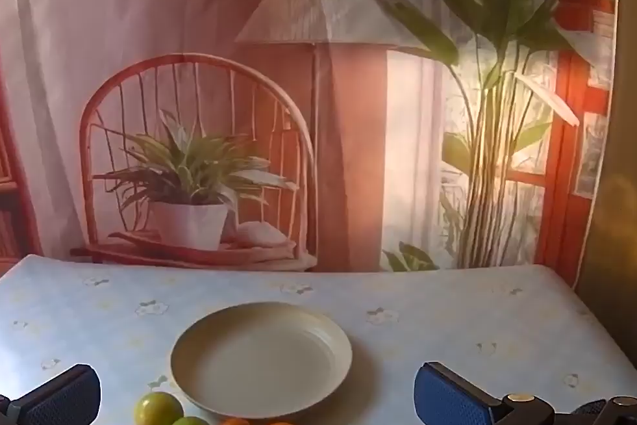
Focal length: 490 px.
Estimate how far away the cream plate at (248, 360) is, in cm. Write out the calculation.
Physical size ≈ 19.2 cm
Edges: (170, 360), (350, 360)
Apparent size = 350 - 170 = 180 px
Depth = focal length × physical size / apparent size = 490 × 19.2 / 180 = 52.3 cm
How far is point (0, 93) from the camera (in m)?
0.751
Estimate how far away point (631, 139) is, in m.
0.597
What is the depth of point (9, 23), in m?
0.687
